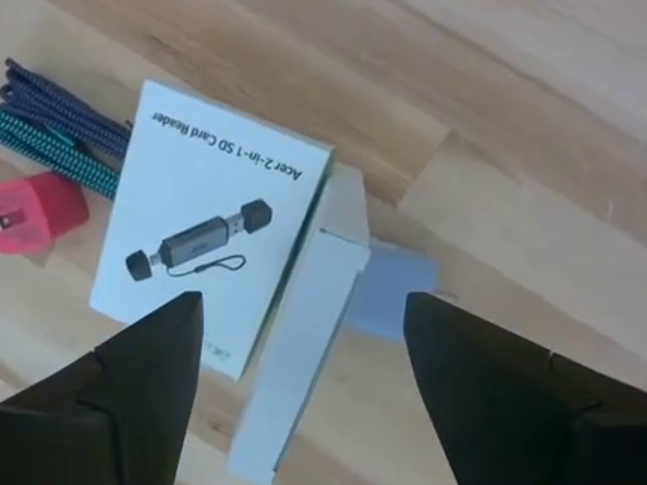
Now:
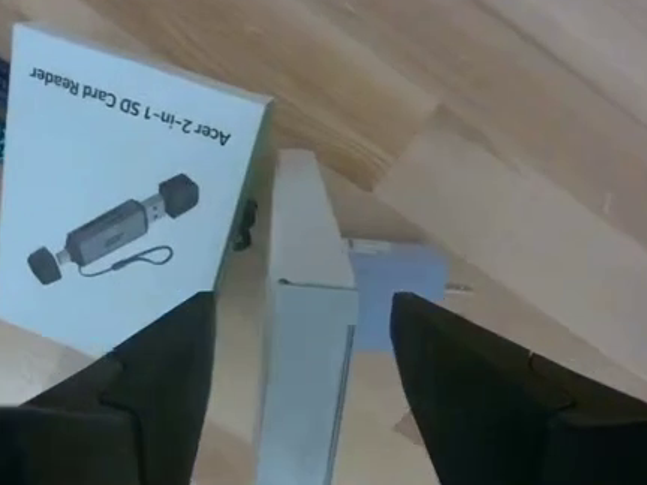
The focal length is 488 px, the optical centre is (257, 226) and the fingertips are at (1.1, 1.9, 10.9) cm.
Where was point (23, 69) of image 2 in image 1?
[146, 114]
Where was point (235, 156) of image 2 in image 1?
[304, 188]
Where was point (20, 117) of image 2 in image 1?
[139, 151]
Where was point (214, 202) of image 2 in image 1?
[283, 223]
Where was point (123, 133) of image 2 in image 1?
[217, 166]
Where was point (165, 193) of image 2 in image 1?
[245, 213]
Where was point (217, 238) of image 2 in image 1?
[283, 251]
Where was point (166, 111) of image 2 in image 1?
[254, 151]
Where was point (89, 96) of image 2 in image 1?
[195, 136]
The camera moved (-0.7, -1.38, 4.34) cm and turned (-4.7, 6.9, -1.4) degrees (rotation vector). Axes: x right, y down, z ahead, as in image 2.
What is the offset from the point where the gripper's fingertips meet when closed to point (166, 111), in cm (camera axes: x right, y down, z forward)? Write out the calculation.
Same point in image 1: (254, 151)
Lens distortion: too large to triangulate
Depth ≈ 14.8 cm
Right of the camera = (x − centre x) × depth / focal length = (166 − 257) × 14.8 / 488 = -2.8 cm
Down from the camera = (y − centre y) × depth / focal length = (111 − 226) × 14.8 / 488 = -3.5 cm
From the fingertips = (right, down, depth) − fingertips = (-2.8, -3.5, 14.8) − (1.1, 1.9, 10.9) = (-3.9, -5.4, 3.9) cm
If I closed now, would that point be between the fingertips? no
